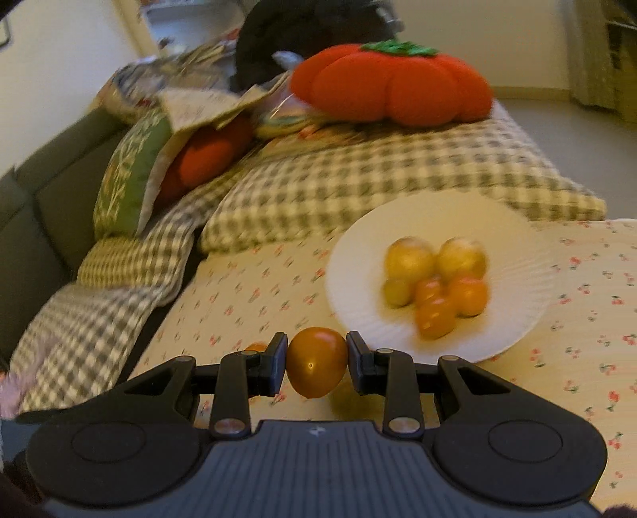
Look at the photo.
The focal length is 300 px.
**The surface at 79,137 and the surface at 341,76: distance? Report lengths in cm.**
about 89 cm

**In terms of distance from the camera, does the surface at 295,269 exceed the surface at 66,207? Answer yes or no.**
no

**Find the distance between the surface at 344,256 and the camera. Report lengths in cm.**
about 29 cm

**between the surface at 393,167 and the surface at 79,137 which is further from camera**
the surface at 79,137

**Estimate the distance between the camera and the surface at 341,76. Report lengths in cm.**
about 37 cm

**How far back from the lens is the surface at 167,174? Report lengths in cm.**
about 55 cm

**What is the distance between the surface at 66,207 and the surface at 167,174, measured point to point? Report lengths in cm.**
about 44 cm

